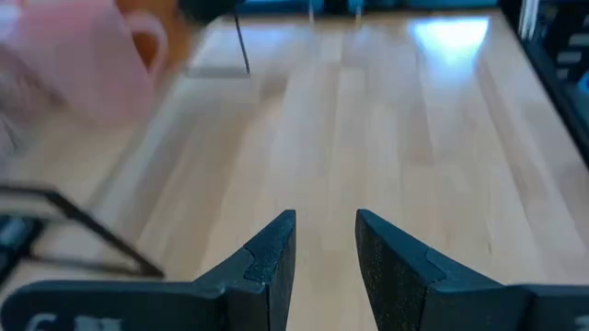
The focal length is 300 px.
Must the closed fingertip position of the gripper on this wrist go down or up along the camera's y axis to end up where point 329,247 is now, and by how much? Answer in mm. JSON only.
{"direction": "down", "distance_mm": 75}

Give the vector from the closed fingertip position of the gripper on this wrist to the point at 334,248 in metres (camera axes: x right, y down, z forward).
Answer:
(0.034, 0.076, 0.243)

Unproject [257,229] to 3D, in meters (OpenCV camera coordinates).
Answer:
(-0.051, 0.077, 0.378)

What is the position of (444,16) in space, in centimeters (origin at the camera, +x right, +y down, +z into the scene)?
(33.1, -34.3, 66.1)

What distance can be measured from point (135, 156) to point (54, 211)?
279 millimetres

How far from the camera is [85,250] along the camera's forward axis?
1.250 ft

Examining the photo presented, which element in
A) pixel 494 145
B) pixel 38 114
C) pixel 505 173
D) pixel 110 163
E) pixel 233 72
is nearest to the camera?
pixel 110 163

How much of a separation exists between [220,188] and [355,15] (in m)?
0.533

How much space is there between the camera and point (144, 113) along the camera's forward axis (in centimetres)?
30.6

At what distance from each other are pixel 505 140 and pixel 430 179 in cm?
14.0

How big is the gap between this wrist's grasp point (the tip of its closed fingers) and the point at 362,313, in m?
0.243

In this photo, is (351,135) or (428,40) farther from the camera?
(428,40)

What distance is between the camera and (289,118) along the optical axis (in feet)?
1.640

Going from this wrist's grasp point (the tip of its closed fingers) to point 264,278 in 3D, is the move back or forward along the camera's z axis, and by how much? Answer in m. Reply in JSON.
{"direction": "back", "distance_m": 0.050}

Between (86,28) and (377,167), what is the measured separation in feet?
1.168

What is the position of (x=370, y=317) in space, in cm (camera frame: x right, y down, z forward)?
(7.5, 15.3, 30.3)

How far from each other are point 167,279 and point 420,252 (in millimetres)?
348

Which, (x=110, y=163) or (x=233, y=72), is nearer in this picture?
(x=110, y=163)

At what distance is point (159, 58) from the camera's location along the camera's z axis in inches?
13.02

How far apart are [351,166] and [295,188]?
85 millimetres

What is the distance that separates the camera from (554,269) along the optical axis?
31.5 centimetres

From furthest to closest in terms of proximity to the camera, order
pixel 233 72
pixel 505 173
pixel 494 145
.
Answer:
pixel 233 72, pixel 494 145, pixel 505 173

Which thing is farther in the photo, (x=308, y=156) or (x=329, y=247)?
(x=308, y=156)

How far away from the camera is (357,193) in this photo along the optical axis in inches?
15.58

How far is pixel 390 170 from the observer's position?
0.414 metres

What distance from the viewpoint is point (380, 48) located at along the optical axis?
60.4 centimetres

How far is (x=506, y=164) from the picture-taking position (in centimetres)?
40.3
